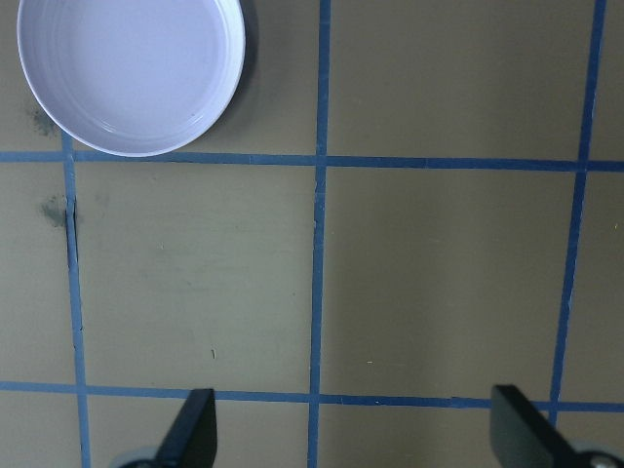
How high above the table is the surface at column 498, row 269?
Approx. 0.0 centimeters
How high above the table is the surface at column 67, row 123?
Approx. 2.5 centimeters
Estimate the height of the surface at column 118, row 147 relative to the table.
Approx. 2.3 centimeters
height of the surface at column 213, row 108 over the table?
Approx. 1.8 centimeters
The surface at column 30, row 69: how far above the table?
Approx. 2.7 centimeters
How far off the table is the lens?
Approx. 42.4 centimeters
